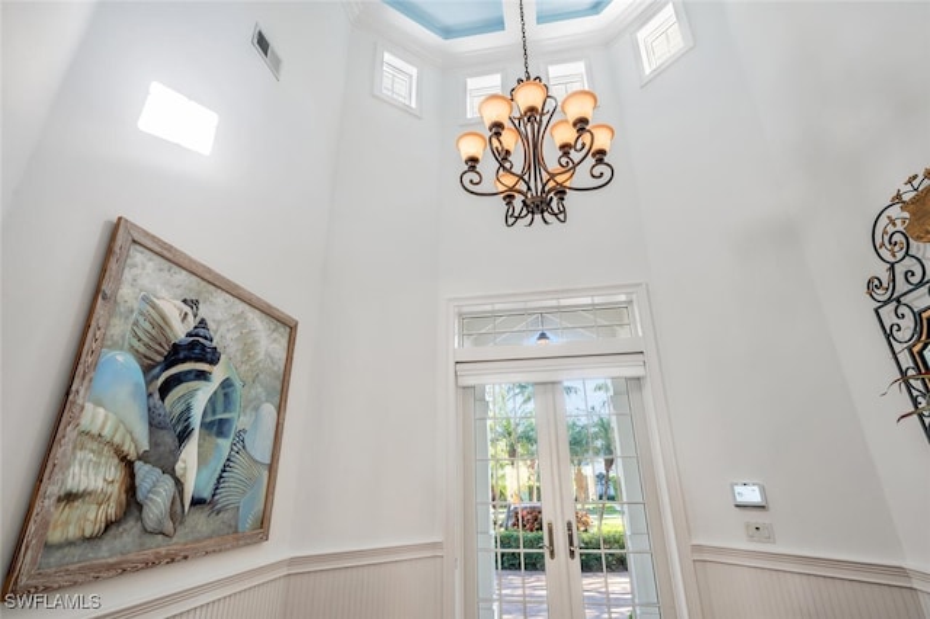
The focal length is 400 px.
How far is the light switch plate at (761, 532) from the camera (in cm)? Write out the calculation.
Edges: (746, 532), (774, 533)
True size ≈ 17.7 cm
Size in the image = √((774 - 746)² + (533 - 532)²) = 28 px
Distance = focal length · true size / size in the image = 400 · 17.7 / 28 = 252.9 cm
